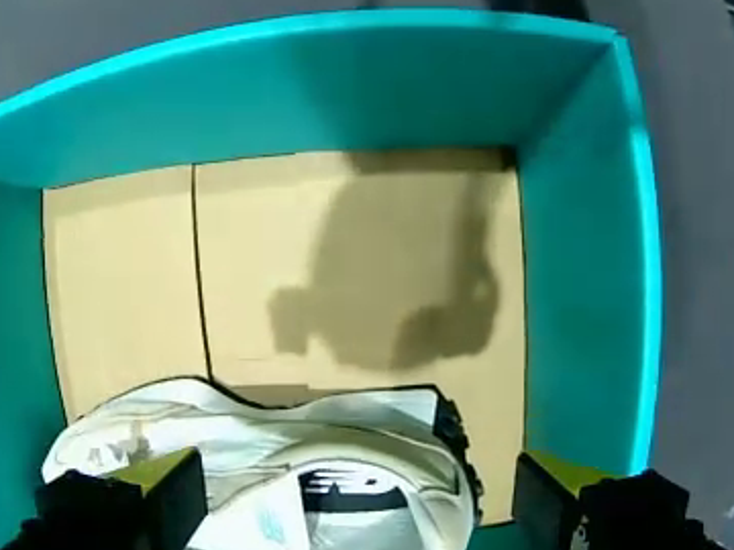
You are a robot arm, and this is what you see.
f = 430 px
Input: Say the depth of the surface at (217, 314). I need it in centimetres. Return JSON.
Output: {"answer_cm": 27.6}
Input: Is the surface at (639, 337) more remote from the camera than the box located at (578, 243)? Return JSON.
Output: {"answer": false}
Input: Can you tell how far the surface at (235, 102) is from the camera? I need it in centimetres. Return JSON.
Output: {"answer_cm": 18.9}
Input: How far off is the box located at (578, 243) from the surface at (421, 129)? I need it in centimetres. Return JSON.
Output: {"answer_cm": 10.9}
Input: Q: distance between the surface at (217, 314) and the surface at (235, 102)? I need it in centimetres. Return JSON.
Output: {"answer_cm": 14.4}
